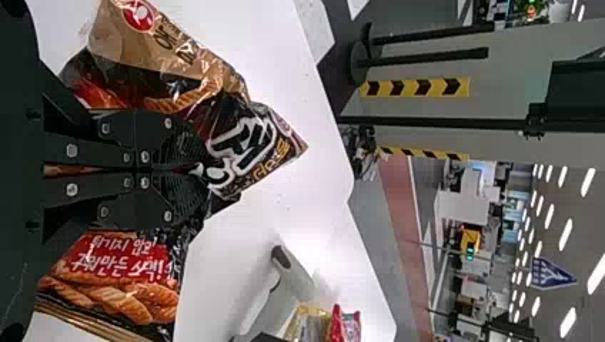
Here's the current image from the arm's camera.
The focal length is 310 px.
The actual distance between point (403,298) and point (410,240) is close to 0.88 metres.
From the viewpoint of this photo, point (410,240) is 4.62 metres away.
As the crow flies, point (301,49) to point (408,262) is 4.73 metres.
The range from the camera to point (408,262) is 4.65 metres.
Between point (301,49) and point (547,39), the one more in the foreground is point (301,49).
Point (403,298) lies at roughly 4.60 metres from the camera.
From where the picture was taken, point (330,61) is about 2.06 metres away.
